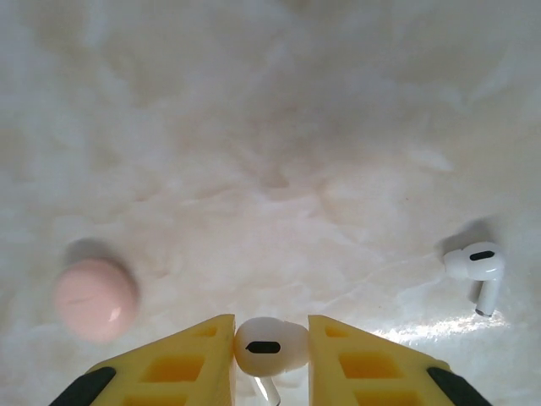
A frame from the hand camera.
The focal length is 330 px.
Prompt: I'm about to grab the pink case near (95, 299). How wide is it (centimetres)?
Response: ~5 cm.

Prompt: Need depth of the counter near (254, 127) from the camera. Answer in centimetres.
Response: ~16 cm.

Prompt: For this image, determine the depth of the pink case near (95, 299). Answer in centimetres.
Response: ~18 cm.

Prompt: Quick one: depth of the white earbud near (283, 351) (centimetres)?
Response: ~8 cm.

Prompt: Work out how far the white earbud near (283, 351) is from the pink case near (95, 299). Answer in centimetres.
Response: ~14 cm.

